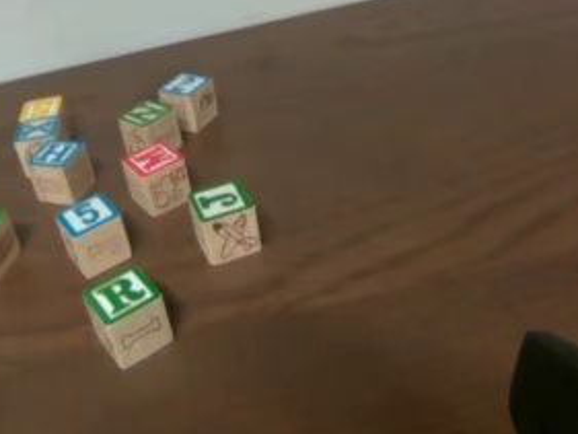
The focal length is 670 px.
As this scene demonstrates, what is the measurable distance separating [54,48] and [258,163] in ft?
0.873

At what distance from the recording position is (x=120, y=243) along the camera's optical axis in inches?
14.24

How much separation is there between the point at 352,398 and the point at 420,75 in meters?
0.284

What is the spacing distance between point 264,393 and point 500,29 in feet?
1.233

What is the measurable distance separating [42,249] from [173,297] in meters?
0.097

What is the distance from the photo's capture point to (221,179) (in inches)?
16.72

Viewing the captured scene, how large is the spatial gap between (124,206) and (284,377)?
16.4cm

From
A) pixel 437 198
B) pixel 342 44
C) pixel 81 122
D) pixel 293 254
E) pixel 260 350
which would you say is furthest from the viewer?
pixel 342 44

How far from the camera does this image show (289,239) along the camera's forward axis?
1.231ft

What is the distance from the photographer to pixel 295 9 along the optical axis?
2.024 feet

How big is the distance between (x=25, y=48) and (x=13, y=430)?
0.391 meters

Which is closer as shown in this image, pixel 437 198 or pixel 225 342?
pixel 225 342

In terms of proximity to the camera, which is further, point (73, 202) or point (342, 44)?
point (342, 44)

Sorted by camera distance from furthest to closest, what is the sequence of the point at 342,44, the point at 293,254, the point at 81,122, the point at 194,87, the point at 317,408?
the point at 342,44 > the point at 81,122 > the point at 194,87 > the point at 293,254 > the point at 317,408

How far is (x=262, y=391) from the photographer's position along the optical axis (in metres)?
0.299

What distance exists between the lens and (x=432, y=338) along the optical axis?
31.6 cm

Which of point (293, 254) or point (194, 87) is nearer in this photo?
point (293, 254)

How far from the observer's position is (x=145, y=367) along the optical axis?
1.023 ft

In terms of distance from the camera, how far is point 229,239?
35.7cm

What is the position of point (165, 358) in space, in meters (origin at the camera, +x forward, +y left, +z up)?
(0.316, 0.059, -0.067)

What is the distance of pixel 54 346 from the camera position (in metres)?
0.325

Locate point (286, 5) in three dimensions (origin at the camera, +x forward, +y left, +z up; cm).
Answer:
(61.2, 0.3, 19.5)

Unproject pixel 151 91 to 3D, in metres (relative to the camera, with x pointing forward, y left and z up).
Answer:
(0.532, 0.113, 0.102)
